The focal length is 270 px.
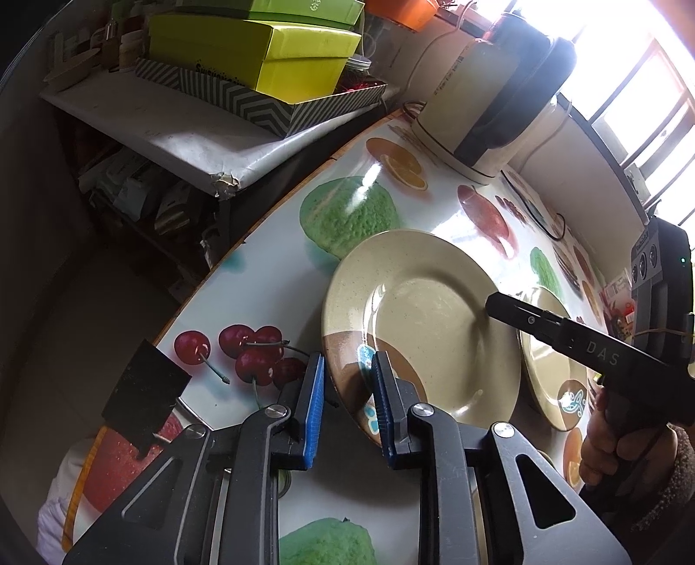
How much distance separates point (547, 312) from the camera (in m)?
0.134

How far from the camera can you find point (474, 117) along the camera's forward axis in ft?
0.768

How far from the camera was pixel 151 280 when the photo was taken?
679mm

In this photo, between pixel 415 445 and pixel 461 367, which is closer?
pixel 415 445

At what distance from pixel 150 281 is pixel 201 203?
0.466m

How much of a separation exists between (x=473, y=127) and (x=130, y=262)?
0.959 meters

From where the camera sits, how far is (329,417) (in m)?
0.122

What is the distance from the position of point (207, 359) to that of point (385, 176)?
20.4cm

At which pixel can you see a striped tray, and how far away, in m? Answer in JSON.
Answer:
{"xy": [278, 111], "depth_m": 0.187}

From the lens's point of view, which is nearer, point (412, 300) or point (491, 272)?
point (412, 300)

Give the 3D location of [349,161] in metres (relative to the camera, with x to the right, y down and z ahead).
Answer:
(0.004, -0.115, 0.217)

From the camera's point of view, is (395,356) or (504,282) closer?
(395,356)

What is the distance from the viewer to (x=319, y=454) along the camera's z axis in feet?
0.367

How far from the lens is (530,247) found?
0.289m

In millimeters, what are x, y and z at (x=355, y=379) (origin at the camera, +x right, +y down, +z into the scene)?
(5, 41, 120)

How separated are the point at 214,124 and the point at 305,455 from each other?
26.2cm

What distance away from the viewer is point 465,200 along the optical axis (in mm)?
266

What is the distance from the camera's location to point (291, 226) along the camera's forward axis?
164mm

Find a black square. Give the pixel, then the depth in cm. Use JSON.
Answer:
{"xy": [141, 387], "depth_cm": 9.4}

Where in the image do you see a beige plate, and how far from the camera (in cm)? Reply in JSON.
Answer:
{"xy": [428, 322], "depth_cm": 15.8}
